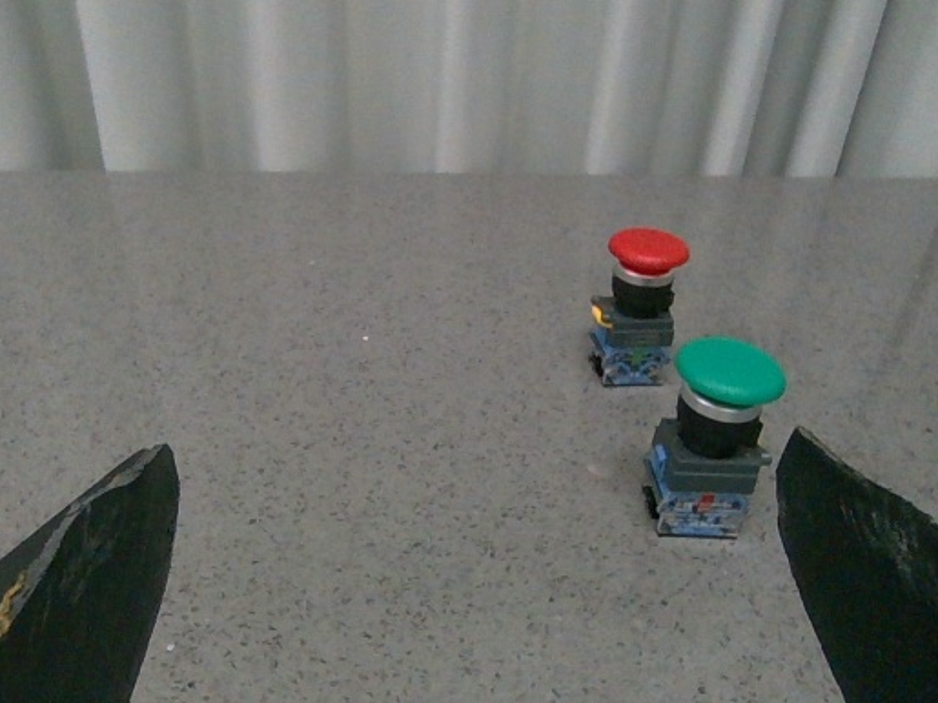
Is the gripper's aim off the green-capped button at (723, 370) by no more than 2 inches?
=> No
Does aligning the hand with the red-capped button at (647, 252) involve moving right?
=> Yes
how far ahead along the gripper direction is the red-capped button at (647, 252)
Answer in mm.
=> 234 millimeters
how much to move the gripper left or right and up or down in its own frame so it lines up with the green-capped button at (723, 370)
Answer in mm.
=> Right by 109 millimeters, down by 81 millimeters
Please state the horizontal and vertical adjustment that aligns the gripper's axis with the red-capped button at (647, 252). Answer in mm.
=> Right by 110 millimeters, down by 79 millimeters
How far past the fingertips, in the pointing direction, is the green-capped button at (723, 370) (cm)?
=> 13.9 centimeters
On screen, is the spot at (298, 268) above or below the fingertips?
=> Above
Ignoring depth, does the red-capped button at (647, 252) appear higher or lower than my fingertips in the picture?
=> Higher
